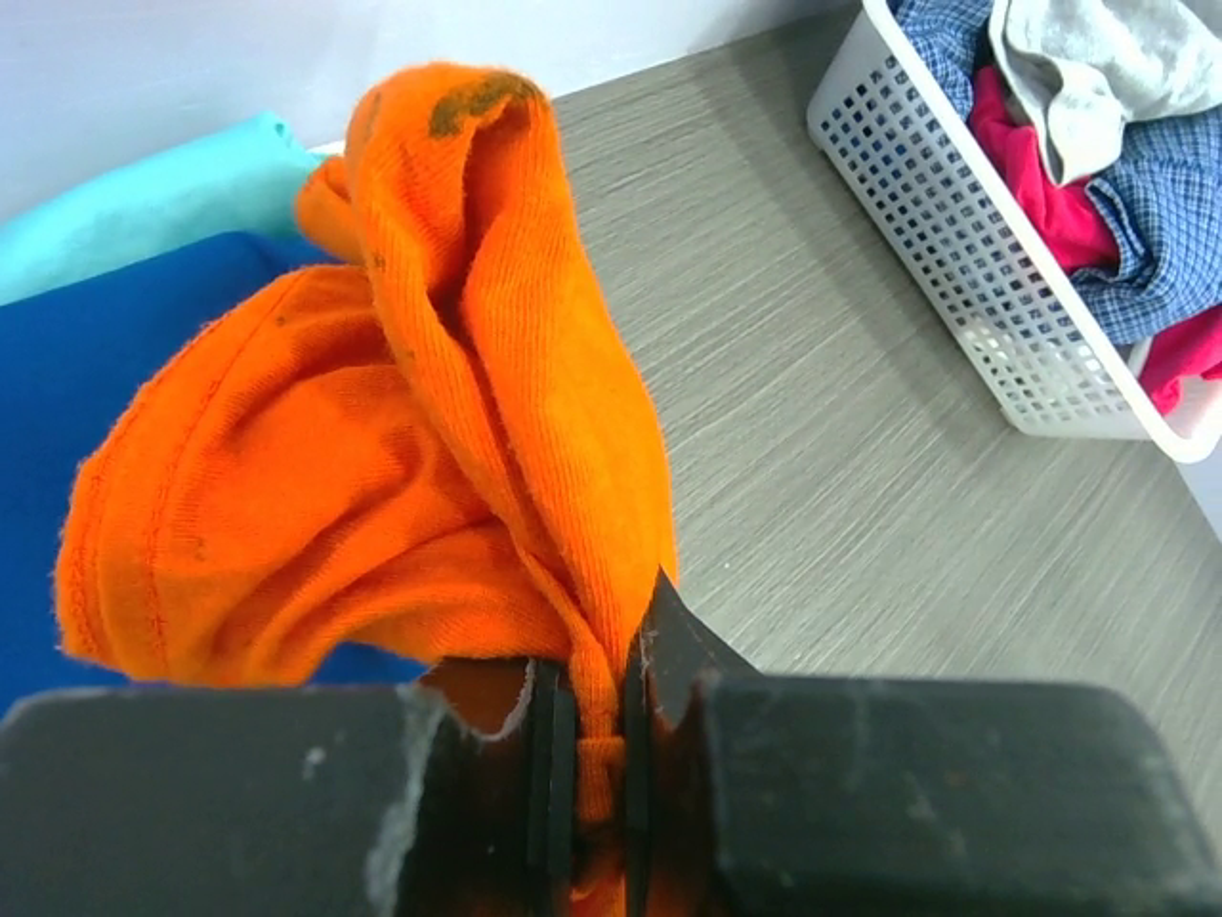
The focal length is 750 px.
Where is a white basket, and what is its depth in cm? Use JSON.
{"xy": [884, 123], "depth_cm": 43.6}
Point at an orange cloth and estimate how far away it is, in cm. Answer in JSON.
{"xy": [405, 457], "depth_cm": 10.7}
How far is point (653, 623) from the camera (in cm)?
9.8
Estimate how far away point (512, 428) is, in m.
0.097
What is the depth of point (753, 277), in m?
0.449
